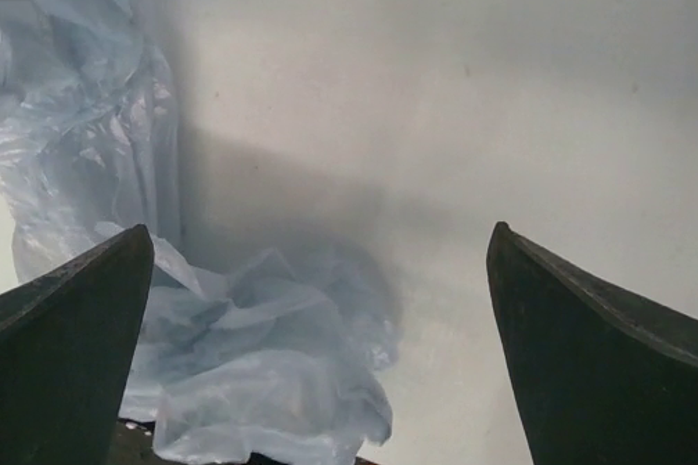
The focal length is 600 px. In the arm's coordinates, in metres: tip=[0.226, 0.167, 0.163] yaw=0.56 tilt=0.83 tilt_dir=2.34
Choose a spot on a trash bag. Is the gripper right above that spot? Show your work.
Trash bag: pixel (60, 155)
Spot straight below the gripper: (387, 183)
Gap right in the image: about -0.137 m
Gap up in the image: about 0.015 m
Image right, in the arm's axes = (cos(yaw), sin(yaw)) = (cos(0.56), sin(0.56)) = (0.847, 0.531)
Image up, in the arm's axes = (-sin(yaw), cos(yaw)) = (-0.531, 0.847)
Move = gap right * image right + gap up * image up = -0.137 * (0.847, 0.531) + 0.015 * (-0.531, 0.847) = (-0.124, -0.060) m
Goal = tip + move = (0.226, 0.167) + (-0.124, -0.060) = (0.102, 0.107) m
Distance to move = sqrt((-0.124)^2 + (-0.060)^2) = 0.138 m
Lined up (within 0.02 m)? 0.138 >= 0.02, so no
